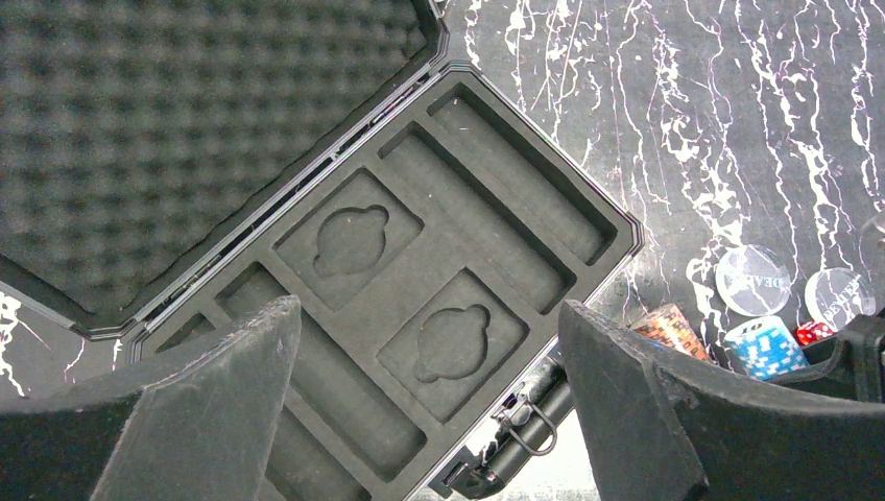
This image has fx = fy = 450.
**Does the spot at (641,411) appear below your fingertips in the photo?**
Yes.

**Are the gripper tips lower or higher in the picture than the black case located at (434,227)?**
The gripper tips are lower in the picture.

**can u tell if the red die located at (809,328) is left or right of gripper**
Going by the photo, right.

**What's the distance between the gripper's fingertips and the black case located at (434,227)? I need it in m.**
It measures 0.185 m.

